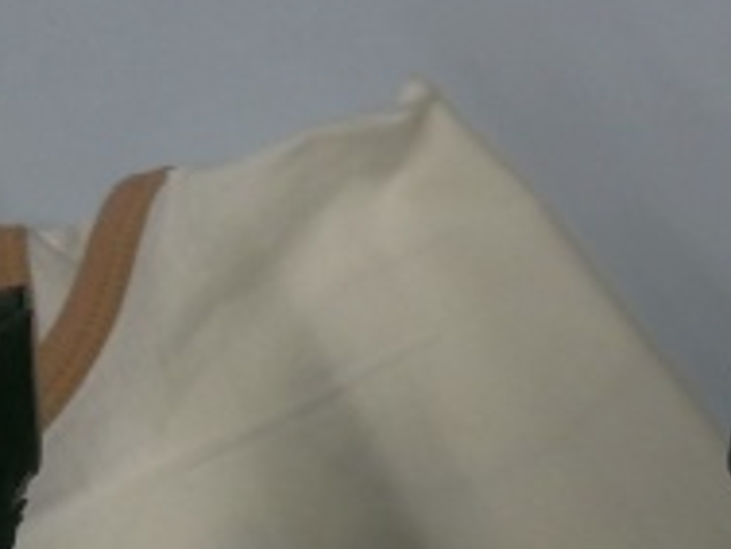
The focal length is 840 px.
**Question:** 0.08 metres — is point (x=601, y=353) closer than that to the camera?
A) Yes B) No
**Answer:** B

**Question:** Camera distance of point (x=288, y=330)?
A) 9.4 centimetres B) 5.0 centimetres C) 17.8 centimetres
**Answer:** C

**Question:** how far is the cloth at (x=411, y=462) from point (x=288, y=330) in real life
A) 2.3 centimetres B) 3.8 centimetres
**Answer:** B

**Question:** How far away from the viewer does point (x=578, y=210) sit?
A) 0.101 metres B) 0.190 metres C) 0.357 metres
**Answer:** B

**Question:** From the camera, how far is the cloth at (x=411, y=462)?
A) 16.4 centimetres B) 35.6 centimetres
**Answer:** A

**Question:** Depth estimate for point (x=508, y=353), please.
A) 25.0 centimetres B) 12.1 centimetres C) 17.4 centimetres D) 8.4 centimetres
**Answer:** C

